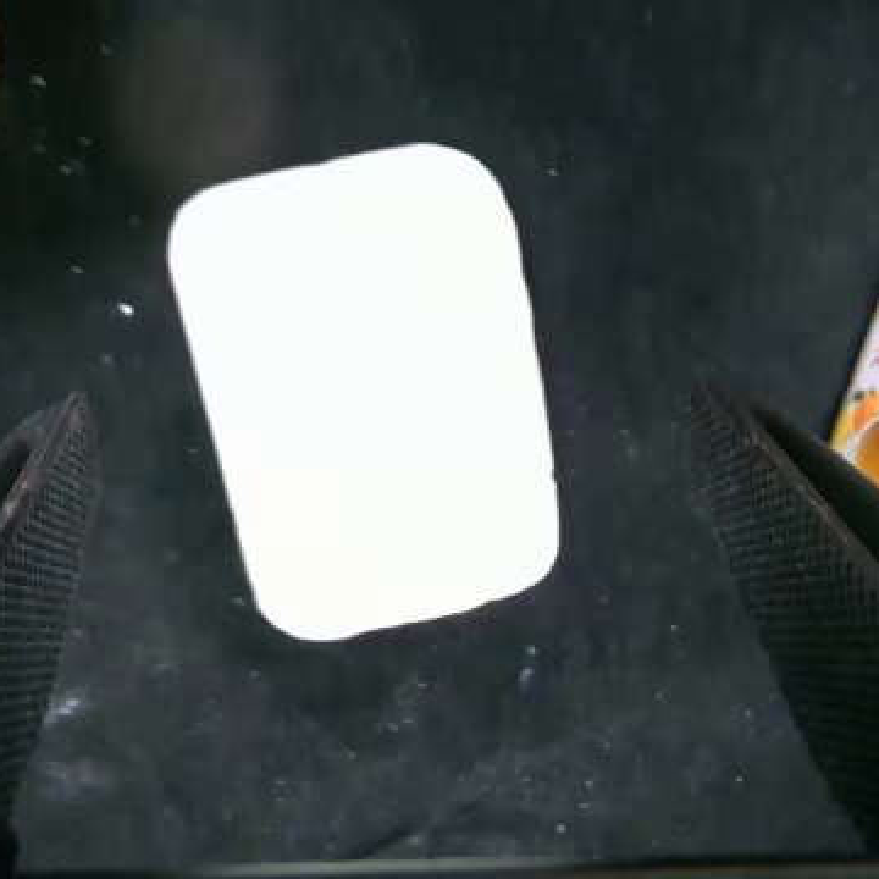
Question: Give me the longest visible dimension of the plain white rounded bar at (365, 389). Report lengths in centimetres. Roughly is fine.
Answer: 9 centimetres

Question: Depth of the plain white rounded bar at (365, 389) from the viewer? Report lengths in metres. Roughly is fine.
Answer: 0.14 metres

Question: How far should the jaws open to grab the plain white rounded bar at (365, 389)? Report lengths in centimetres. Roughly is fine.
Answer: 6 centimetres

